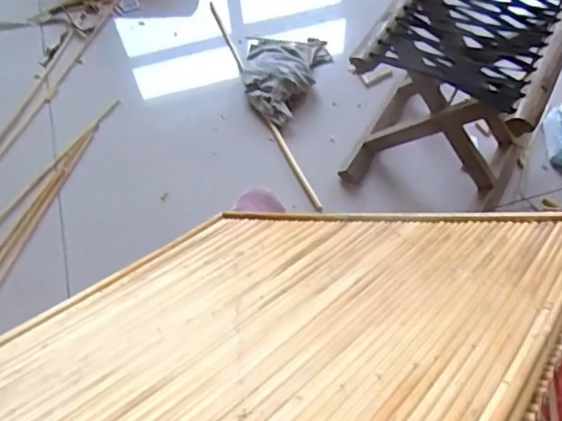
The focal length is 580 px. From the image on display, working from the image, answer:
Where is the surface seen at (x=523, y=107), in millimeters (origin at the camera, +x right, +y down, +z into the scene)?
(273, -117, 650)

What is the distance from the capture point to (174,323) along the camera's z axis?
1.504 feet

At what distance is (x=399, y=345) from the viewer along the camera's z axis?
12.96 inches

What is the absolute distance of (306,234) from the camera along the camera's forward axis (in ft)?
2.016

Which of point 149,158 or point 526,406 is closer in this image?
point 526,406

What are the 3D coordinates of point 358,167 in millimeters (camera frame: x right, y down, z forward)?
(121, -66, 894)

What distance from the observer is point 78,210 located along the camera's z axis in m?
0.883

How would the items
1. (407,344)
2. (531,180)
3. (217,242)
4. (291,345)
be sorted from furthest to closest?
(531,180)
(217,242)
(291,345)
(407,344)

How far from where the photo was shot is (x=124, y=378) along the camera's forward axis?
38.0cm

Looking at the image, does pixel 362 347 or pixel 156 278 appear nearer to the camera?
pixel 362 347

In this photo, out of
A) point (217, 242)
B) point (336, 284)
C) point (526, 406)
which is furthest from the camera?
point (217, 242)

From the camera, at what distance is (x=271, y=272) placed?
52.5 centimetres

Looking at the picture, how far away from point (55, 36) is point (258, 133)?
46.2 cm

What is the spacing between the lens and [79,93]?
1.016m

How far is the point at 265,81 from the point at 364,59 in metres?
0.301

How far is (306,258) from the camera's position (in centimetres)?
54.2

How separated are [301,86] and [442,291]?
621mm

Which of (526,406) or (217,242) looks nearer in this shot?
(526,406)

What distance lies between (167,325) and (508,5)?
0.601 metres

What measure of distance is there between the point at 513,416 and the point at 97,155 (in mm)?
825

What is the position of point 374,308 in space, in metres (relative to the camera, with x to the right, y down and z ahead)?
(0.064, 0.067, 0.394)

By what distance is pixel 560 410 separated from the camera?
2.296 ft

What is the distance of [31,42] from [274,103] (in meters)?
0.491
